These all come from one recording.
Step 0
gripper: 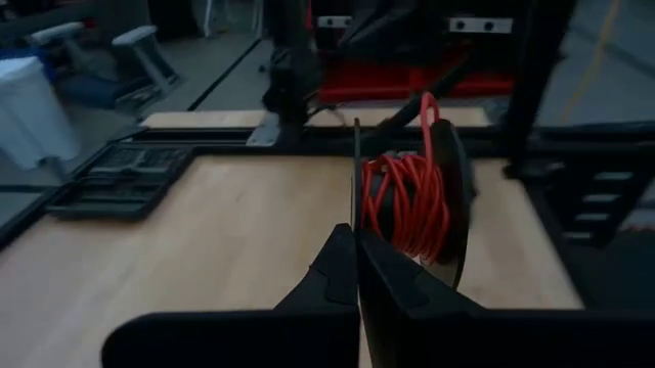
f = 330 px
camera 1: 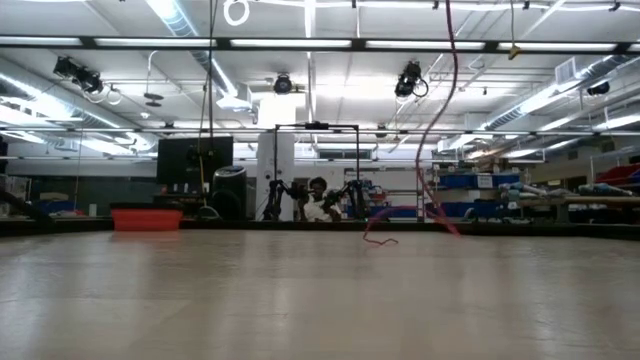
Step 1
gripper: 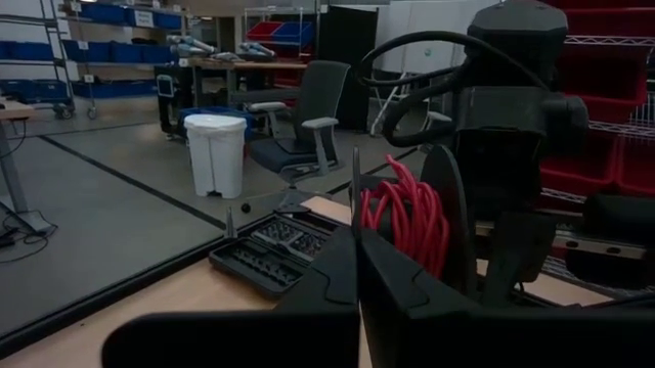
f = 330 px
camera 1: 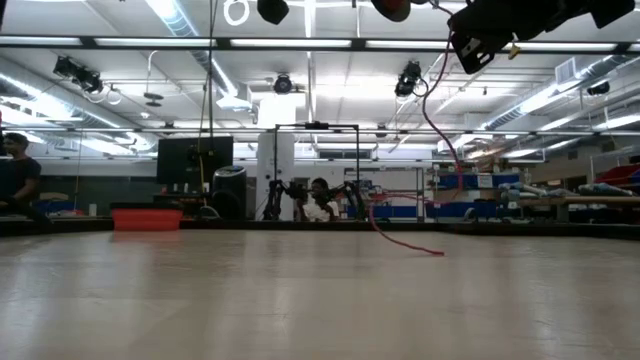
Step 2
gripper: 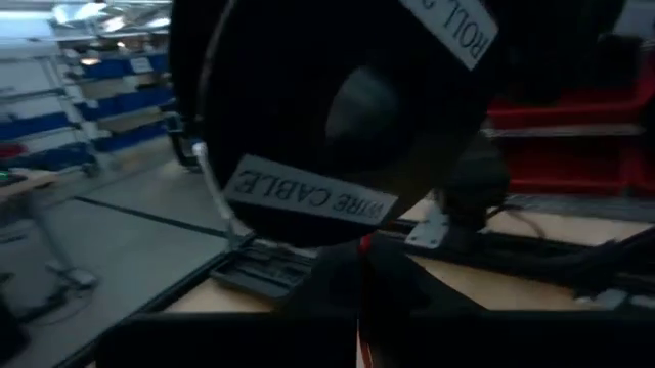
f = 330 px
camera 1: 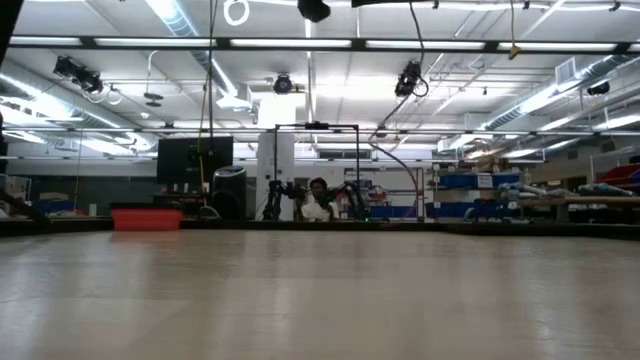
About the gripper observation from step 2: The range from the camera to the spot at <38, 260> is 255 cm.
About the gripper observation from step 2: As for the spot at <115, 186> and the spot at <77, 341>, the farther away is the spot at <115, 186>.
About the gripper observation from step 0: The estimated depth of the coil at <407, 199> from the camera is 13 cm.
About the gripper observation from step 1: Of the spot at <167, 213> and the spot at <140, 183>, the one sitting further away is the spot at <140, 183>.
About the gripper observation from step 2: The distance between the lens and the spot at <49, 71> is 419 cm.
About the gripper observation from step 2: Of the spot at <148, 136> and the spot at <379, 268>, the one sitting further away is the spot at <148, 136>.
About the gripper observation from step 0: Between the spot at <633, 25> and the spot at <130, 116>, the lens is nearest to the spot at <130, 116>.
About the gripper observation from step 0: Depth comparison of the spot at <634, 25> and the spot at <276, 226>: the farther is the spot at <634, 25>.
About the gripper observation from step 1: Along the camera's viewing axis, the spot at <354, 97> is 415 cm out.
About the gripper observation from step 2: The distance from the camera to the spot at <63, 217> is 342 cm.
